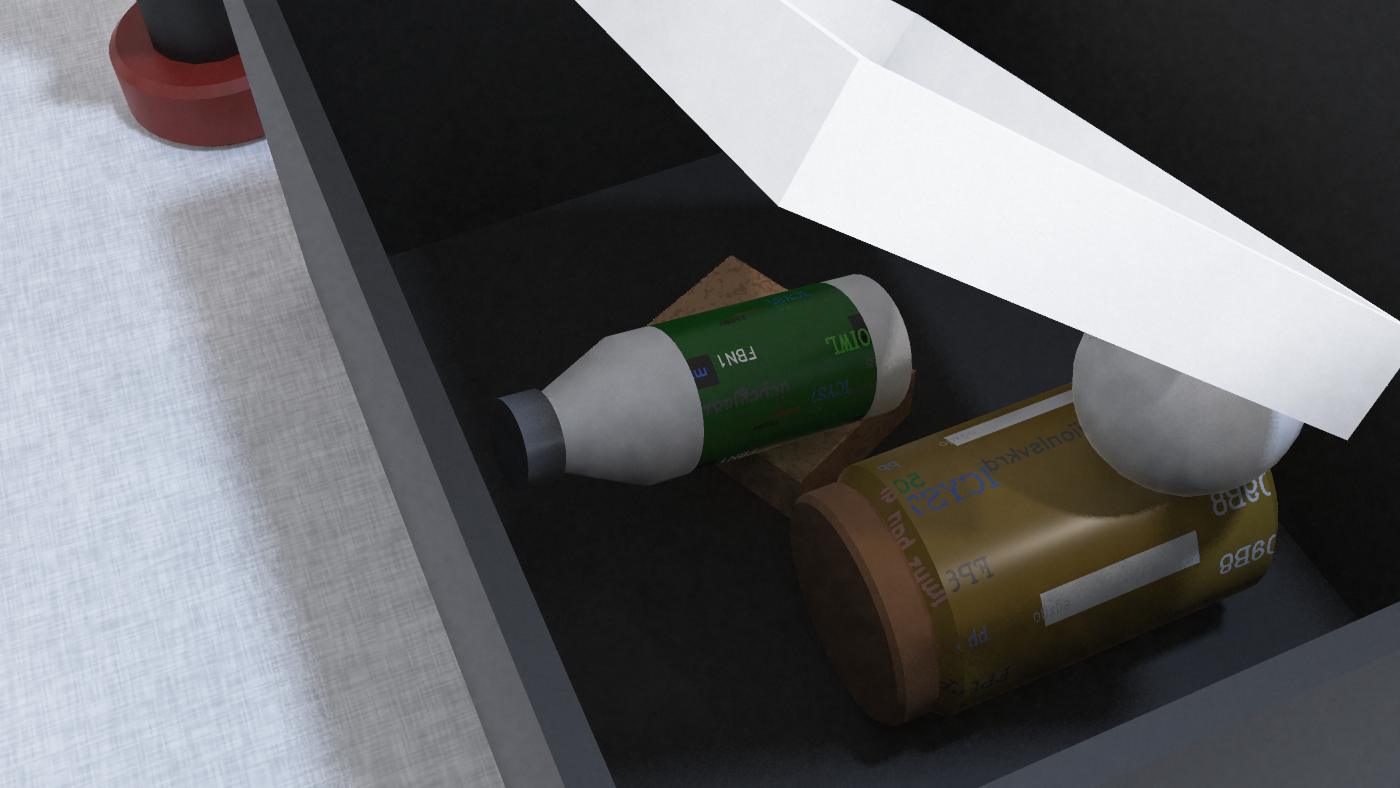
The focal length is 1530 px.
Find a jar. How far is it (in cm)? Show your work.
Position in the image: (1007, 559)
Edge pixels: (985, 414), (1088, 656)
Span in the image = √((1088 − 985)² + (656 − 414)²) = 263 px
Physical span ≈ 8.2 cm
Distance = focal length × physical span / span in the image = 1530 × 8.2 / 263 = 47.7 cm
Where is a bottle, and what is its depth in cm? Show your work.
Position in the image: (710, 388)
Edge pixels: (492, 446), (907, 337)
Span in the image = √((907 − 492)² + (446 − 337)²) = 429 px
Physical span ≈ 14.6 cm
Distance = focal length × physical span / span in the image = 1530 × 14.6 / 429 = 52.1 cm
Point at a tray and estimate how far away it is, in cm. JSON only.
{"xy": [1006, 193], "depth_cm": 29.6}
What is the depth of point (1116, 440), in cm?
43.3
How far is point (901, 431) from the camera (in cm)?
58.6
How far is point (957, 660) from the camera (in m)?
0.457
